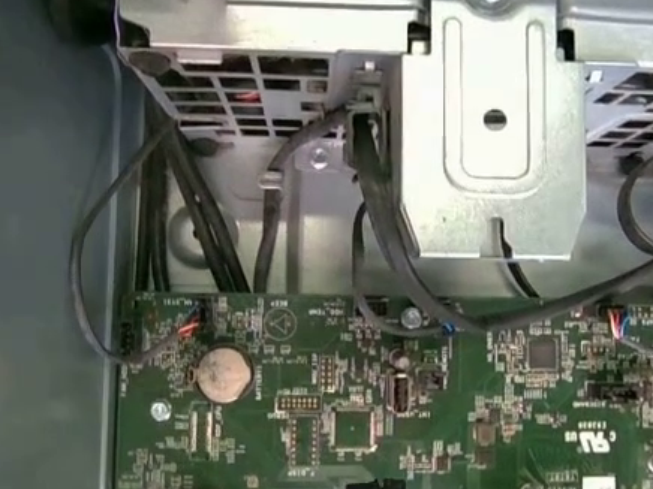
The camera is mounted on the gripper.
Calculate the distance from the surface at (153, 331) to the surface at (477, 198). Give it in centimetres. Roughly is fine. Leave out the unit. 14
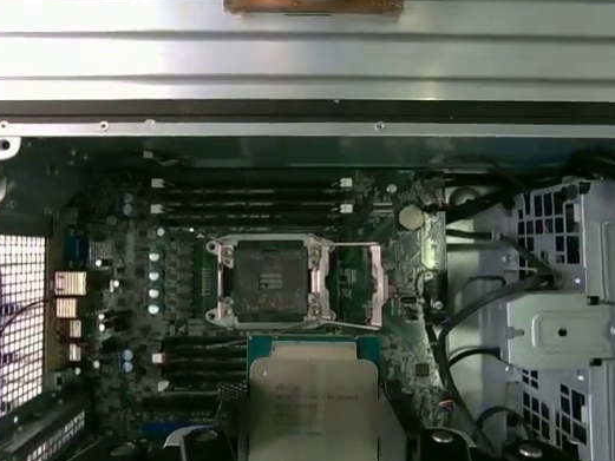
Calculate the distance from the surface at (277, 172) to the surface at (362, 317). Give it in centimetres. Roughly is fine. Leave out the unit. 14
